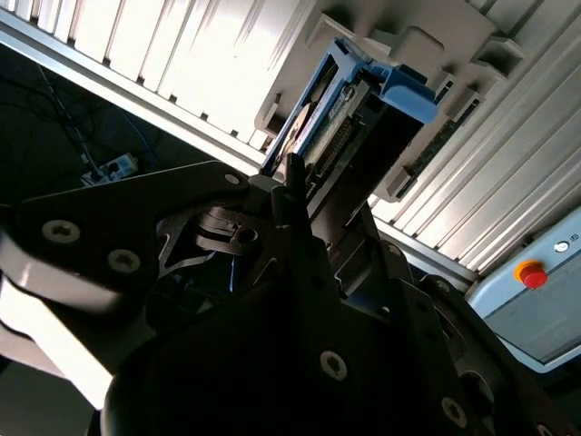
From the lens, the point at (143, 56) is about 39.3 cm away.
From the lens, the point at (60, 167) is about 137.1 cm away.
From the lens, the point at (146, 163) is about 136.5 cm away.
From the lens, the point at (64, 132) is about 130.6 cm away.
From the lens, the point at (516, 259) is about 47.5 cm away.
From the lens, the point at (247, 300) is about 8.1 cm away.
